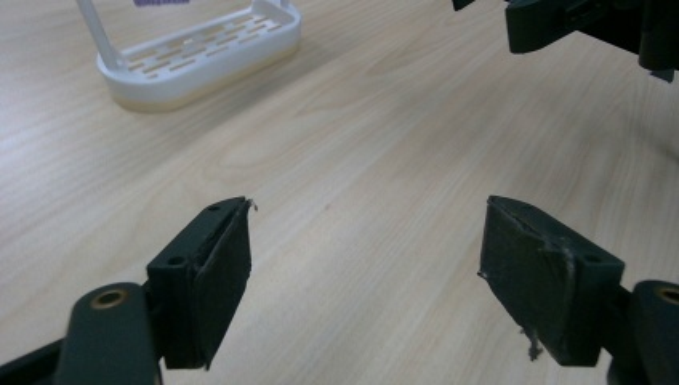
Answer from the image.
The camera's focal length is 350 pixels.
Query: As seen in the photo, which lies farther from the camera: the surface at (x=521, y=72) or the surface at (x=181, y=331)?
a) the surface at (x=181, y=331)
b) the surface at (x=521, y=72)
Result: b
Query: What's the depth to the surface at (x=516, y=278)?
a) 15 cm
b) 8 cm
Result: b
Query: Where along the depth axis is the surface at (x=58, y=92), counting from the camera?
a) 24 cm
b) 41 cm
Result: a
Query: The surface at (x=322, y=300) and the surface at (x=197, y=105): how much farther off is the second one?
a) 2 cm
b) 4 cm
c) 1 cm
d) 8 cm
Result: d
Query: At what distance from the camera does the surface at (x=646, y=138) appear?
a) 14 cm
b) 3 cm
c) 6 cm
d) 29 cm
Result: d
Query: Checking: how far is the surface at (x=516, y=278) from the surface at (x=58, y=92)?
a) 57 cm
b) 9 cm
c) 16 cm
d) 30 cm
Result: d
